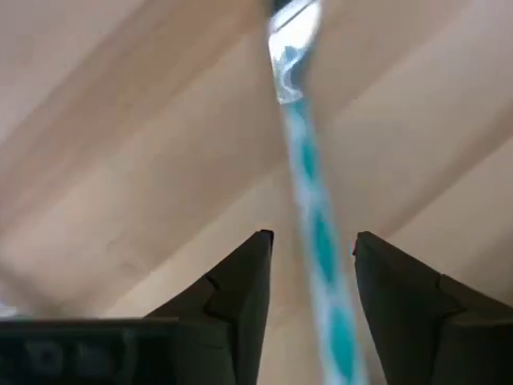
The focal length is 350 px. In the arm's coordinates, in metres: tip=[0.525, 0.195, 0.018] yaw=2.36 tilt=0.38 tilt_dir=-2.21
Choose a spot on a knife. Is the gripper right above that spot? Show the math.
Knife: pixel (306, 171)
Going straight down, the gripper lands at: (320, 241)
Offset right in the picture ~ -0.006 m
Offset up in the picture ~ 0.025 m
Picture right, in the arm's axes = (cos(yaw), sin(yaw)) = (cos(2.36), sin(2.36)) = (-0.710, 0.704)
Picture up, in the arm's axes = (-sin(yaw), cos(yaw)) = (-0.704, -0.710)
Move = offset right * picture right + offset up * picture up = -0.006 * (-0.710, 0.704) + 0.025 * (-0.704, -0.710) = (-0.013, -0.022) m
Goal = tip + move = (0.525, 0.195) + (-0.013, -0.022) = (0.512, 0.173) m
Distance to move = sqrt((-0.013)**2 + (-0.022)**2) = 0.026 m
Lined up (within 0.02 m)? 0.026 >= 0.02, so no
